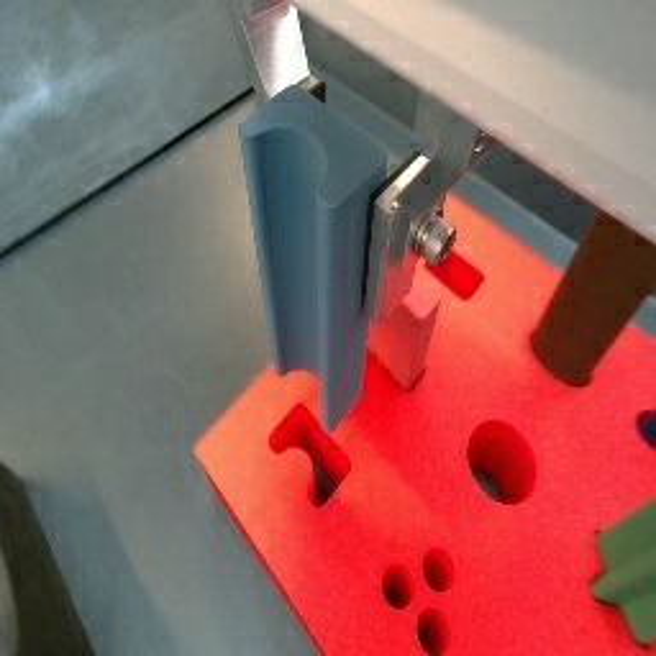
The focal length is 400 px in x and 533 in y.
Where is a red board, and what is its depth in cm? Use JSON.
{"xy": [408, 552], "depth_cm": 19.1}
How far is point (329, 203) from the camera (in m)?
0.102
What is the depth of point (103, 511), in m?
0.253
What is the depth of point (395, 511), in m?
0.200
